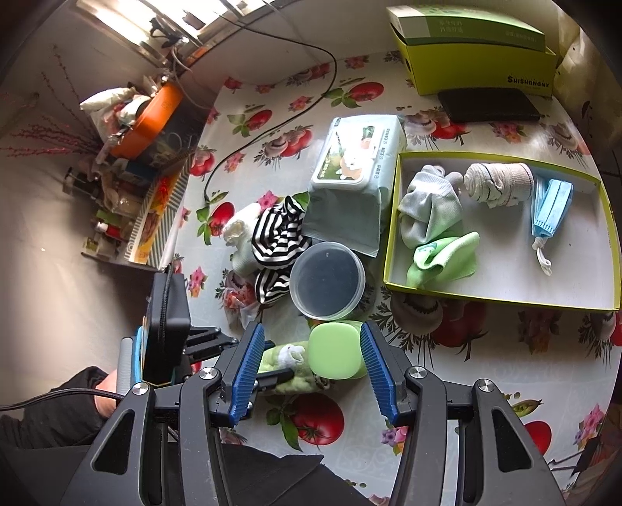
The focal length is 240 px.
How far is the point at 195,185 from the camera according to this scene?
468mm

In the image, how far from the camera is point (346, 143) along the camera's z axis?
0.773 ft

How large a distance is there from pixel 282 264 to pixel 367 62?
0.472 m

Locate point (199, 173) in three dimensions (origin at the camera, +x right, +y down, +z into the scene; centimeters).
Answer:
(-25.0, -20.5, 46.9)

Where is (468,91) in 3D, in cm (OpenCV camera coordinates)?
(24.5, -27.0, 23.7)

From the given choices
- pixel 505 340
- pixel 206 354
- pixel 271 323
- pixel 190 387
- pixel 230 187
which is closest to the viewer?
pixel 190 387

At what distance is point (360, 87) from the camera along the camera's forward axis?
13.85 inches

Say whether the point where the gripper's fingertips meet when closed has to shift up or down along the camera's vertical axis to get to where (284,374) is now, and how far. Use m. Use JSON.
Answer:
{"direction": "down", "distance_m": 0.077}

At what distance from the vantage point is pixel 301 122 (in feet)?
1.276

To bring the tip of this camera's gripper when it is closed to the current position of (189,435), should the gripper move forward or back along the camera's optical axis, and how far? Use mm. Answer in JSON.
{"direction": "back", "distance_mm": 81}

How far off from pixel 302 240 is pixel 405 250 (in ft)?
0.377

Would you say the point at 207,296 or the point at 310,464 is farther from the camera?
the point at 207,296

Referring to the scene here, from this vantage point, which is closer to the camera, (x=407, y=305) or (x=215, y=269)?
(x=407, y=305)

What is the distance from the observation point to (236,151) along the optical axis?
456 millimetres

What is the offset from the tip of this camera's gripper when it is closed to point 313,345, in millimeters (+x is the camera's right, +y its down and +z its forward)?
(2, 32, 66)

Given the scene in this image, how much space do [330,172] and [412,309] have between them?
16.1cm

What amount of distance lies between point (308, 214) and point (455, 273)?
0.169 m

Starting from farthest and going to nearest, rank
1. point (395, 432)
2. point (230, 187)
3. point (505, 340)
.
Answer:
1. point (230, 187)
2. point (395, 432)
3. point (505, 340)

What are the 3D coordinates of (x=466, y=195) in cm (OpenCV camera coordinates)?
(17.3, -7.6, 21.7)

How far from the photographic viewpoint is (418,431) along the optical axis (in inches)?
2.01

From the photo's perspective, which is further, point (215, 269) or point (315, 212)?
point (215, 269)

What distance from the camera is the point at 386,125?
224 millimetres

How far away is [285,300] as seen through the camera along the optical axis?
0.966 ft

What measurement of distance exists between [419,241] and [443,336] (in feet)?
0.314

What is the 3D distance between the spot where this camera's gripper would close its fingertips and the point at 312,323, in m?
0.143

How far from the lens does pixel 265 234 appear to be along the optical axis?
270 millimetres

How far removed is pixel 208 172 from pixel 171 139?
243mm
